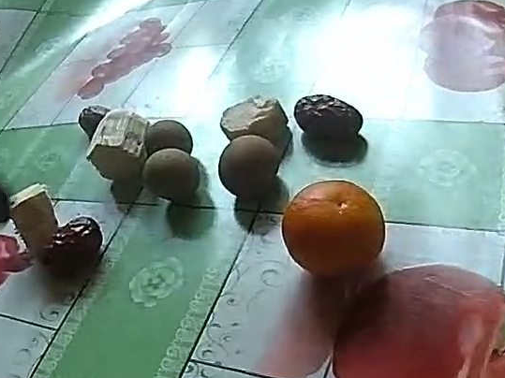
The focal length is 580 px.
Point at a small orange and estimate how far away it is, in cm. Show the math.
Pixel: (332, 221)
Edge pixels: (281, 228), (384, 228)
Apparent span = 384 - 281 = 103 px
Actual span ≈ 3.4 cm
Depth = focal length · actual span / apparent span = 580 · 3.4 / 103 = 19.1 cm
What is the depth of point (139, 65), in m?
0.344
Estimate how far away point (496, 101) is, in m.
0.220
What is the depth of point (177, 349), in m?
0.199
